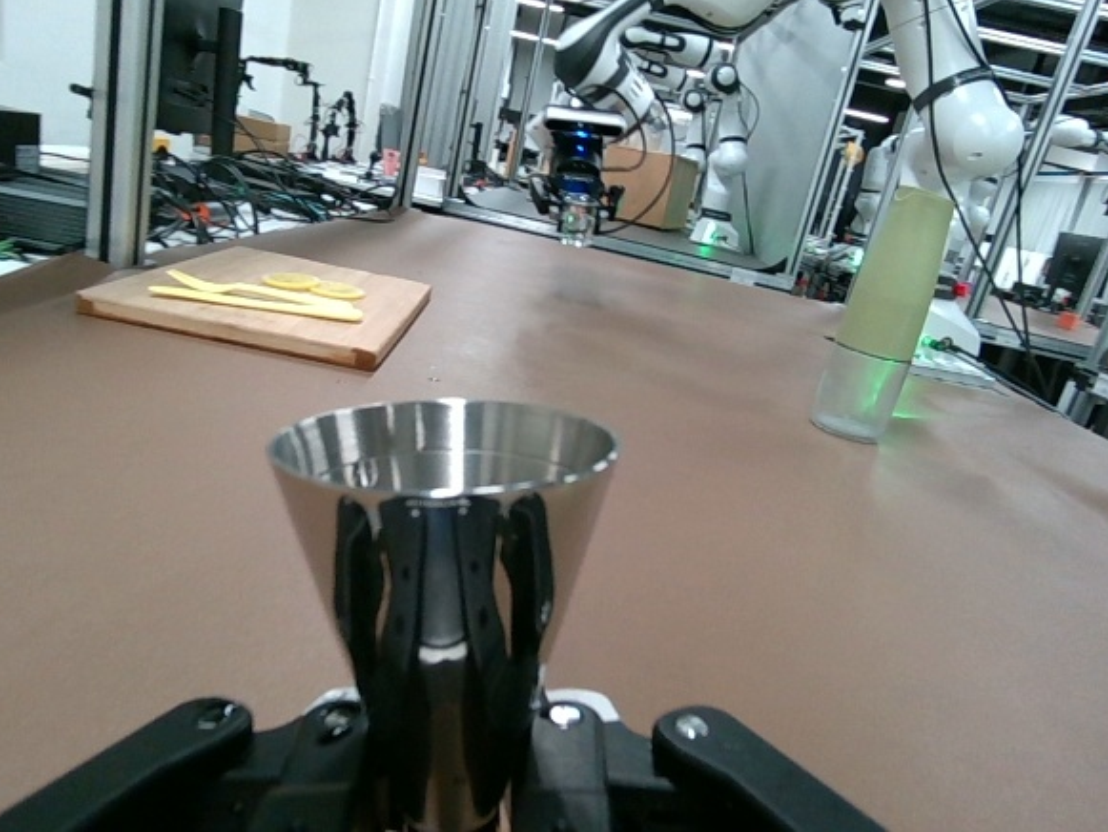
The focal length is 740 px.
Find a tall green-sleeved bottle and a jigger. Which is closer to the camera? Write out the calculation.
Tall green-sleeved bottle: pixel (893, 287), depth ≈ 65.8 cm
Jigger: pixel (445, 512), depth ≈ 9.0 cm
Compare the depths: 9.0 < 65.8
Closer: jigger
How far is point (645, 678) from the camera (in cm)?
29.7
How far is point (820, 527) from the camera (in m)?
0.485
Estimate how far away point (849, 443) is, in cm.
68.8
